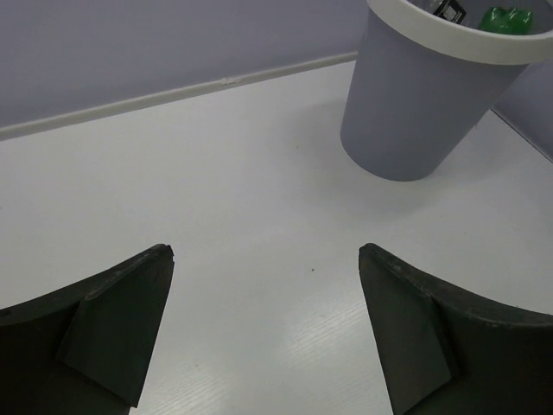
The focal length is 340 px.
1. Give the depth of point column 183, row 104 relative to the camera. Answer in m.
0.627 meters from the camera.
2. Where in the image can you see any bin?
column 415, row 111
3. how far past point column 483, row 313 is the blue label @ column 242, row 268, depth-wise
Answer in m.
I can't answer that: there isn't a blue label in the photo.
